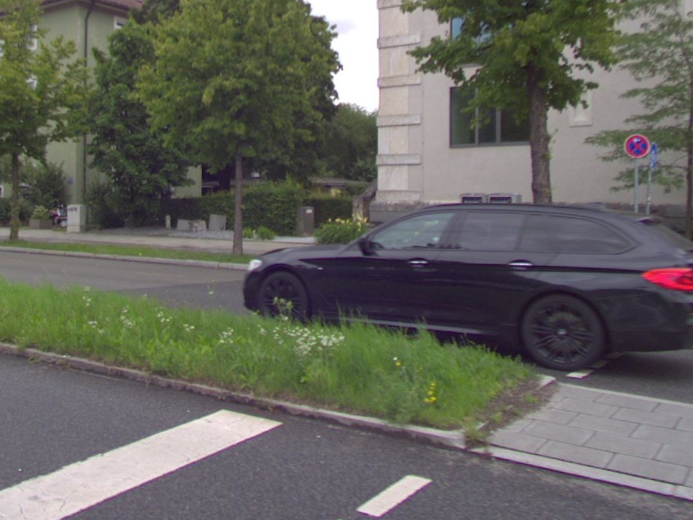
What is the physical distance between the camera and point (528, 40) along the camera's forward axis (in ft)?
48.0

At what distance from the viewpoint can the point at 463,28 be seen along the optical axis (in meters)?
15.9

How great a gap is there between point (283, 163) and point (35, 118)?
12.6 m

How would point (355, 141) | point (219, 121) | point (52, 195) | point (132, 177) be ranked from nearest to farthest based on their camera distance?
point (219, 121) < point (132, 177) < point (52, 195) < point (355, 141)

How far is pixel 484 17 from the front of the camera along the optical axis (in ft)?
52.0

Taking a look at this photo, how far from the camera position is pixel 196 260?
67.6ft

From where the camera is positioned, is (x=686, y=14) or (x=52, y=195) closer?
(x=686, y=14)

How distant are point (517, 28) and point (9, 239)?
2343 centimetres

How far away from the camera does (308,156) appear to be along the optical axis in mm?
34711

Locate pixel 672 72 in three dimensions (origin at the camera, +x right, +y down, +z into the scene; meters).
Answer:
(8.36, -4.84, 21.15)

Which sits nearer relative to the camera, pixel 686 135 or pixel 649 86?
pixel 686 135

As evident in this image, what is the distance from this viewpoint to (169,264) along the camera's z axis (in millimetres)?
20107

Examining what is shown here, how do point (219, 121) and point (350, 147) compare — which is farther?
point (350, 147)

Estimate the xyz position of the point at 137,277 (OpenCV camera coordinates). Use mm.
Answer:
(-4627, 414, 16210)

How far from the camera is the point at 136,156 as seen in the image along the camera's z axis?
28.6 meters

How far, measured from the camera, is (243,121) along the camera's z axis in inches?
772

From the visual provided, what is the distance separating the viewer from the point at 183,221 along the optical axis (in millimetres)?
32189

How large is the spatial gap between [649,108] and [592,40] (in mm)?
9525

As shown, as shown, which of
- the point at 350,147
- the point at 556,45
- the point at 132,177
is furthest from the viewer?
the point at 350,147

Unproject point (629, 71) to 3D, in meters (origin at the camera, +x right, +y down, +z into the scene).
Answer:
(8.72, -5.82, 25.15)

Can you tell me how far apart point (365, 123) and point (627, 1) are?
41.8 m

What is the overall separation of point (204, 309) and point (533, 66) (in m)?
8.96

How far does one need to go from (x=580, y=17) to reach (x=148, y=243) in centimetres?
1727
